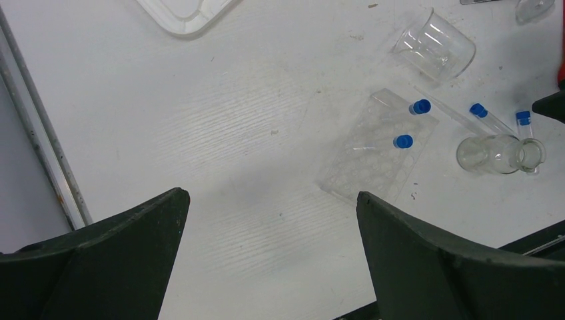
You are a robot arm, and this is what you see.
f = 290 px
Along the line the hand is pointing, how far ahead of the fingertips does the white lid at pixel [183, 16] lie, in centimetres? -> 24.5
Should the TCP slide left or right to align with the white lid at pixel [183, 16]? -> left
